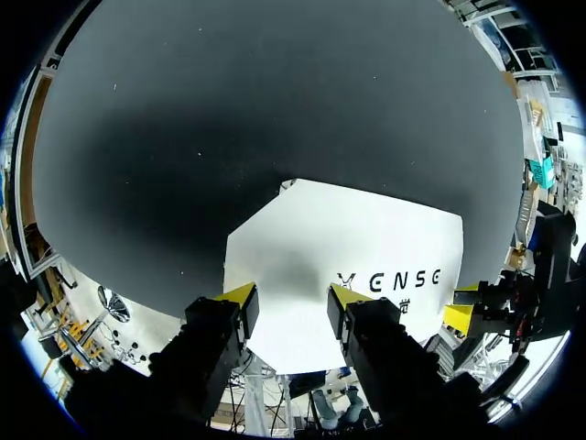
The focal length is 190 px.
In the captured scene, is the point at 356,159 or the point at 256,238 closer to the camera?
the point at 256,238

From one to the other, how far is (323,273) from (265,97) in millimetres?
147

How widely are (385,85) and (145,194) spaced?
0.260 m

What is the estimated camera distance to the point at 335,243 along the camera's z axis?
0.130m

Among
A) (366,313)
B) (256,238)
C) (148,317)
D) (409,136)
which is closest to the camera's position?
(366,313)

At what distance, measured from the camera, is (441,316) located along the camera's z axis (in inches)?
5.46

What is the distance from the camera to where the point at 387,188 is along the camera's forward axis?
0.572 ft

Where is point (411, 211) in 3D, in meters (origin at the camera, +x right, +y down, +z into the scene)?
(0.100, -0.004, 0.144)

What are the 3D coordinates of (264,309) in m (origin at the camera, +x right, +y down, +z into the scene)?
(-0.021, 0.064, 0.120)

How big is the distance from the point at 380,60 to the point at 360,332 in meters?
0.235

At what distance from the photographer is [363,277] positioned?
133 millimetres

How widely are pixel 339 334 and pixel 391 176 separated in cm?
15.1

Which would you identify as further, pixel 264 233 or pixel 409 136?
pixel 409 136

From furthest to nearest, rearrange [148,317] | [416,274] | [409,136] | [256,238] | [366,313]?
[148,317], [409,136], [416,274], [256,238], [366,313]

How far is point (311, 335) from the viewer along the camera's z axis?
0.406 ft

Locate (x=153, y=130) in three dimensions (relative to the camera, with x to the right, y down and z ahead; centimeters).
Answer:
(-12.9, -7.8, 13.0)

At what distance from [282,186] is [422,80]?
0.709 feet

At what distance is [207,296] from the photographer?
0.569 feet

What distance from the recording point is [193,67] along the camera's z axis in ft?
0.397

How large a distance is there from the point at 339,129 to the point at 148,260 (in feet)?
0.745

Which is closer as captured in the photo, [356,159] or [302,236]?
[302,236]

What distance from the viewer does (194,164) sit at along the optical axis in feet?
0.475

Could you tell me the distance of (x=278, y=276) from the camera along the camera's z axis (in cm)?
12.0
